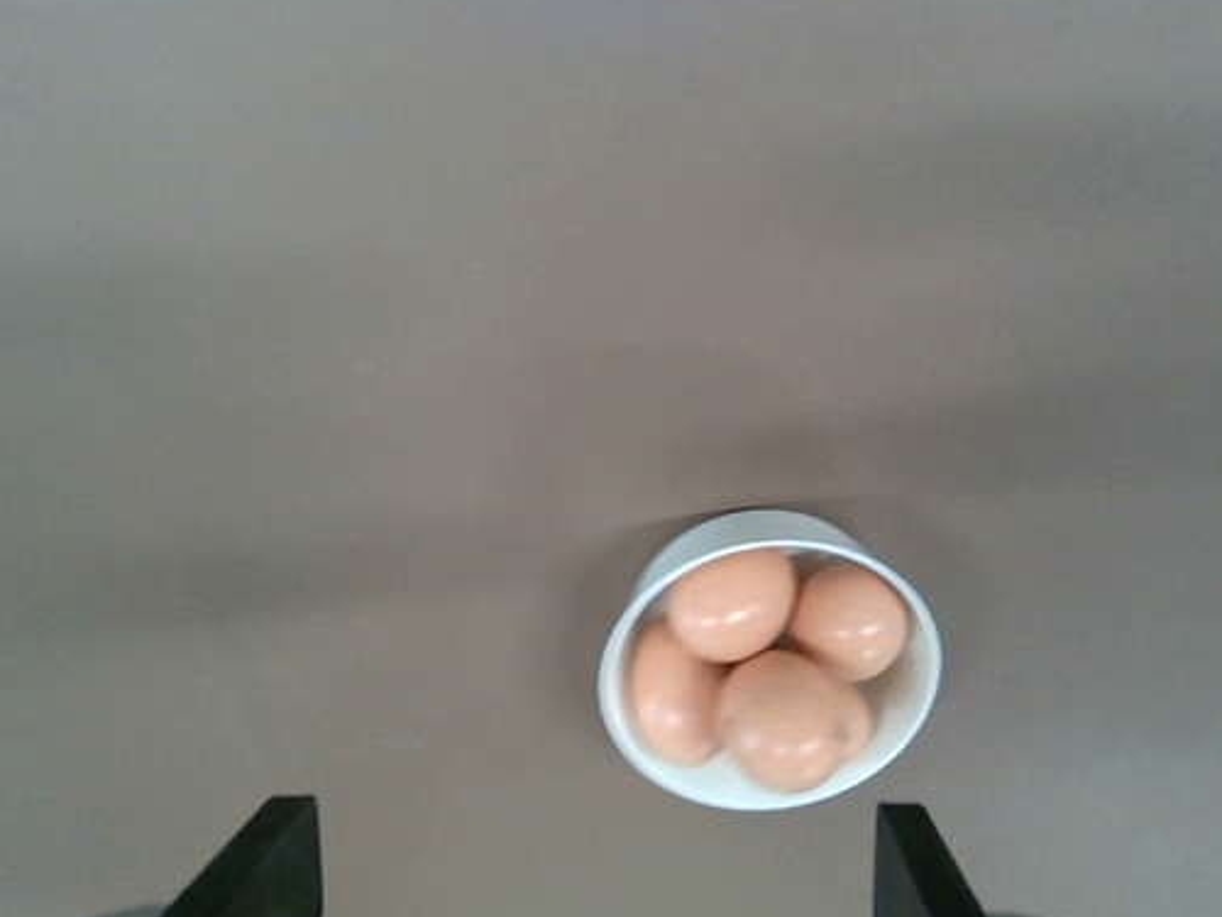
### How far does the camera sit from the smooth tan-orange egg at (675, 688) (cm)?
33.3 cm

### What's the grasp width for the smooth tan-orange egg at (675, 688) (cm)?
3.2 cm

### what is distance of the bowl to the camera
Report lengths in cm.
34.5 cm

